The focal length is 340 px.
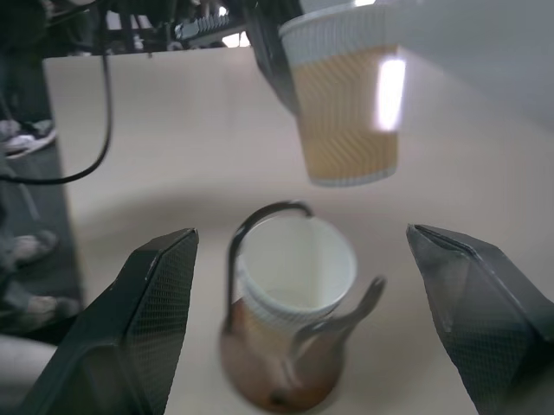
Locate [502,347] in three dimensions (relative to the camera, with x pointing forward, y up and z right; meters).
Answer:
(0.064, -0.027, 0.044)

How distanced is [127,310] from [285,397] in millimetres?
231

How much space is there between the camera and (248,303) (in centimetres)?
22.1

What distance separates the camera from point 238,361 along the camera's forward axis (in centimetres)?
26.8

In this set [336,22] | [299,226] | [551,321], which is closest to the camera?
[551,321]

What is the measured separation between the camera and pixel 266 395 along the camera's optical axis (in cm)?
25.4

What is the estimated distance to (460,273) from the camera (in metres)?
0.074

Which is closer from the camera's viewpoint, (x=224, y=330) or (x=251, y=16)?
(x=251, y=16)

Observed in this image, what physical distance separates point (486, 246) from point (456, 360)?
2.7 centimetres

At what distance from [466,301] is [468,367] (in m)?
0.015

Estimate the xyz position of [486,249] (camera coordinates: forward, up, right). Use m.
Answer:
(0.073, -0.009, 0.046)

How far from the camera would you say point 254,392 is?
0.837 ft

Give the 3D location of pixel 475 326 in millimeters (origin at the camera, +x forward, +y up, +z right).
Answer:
(70, -25, 42)

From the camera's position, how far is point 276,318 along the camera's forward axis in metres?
0.205

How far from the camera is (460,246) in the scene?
76 millimetres

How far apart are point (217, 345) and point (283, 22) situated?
0.238 metres

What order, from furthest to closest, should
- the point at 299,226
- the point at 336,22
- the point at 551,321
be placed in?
the point at 299,226
the point at 336,22
the point at 551,321

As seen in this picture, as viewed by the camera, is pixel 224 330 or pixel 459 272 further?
pixel 224 330

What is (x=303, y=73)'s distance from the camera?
0.172 meters

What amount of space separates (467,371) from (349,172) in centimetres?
12.2

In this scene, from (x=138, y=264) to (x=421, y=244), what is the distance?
0.072m

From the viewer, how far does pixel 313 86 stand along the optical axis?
17.2cm
